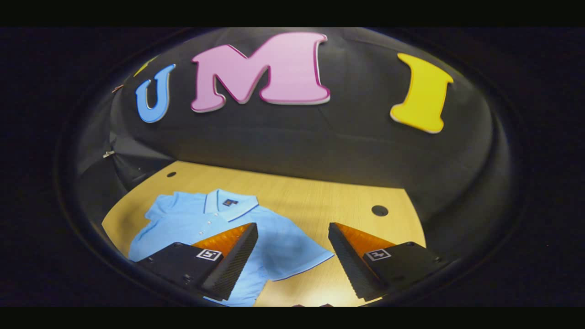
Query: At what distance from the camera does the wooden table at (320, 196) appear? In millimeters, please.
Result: 488 millimeters
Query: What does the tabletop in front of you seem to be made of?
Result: Wood or wood-look laminate
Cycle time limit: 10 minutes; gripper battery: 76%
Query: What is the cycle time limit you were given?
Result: The cycle time limit is 10 minutes.
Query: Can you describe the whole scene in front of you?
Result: I see a light blue collared shirt spread on a wooden-looking table, with my two gripper fingers reaching over it. Behind the table is a black backdrop with large blue, pink and yellow letters on it.
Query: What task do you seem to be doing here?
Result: Handling or folding a garment
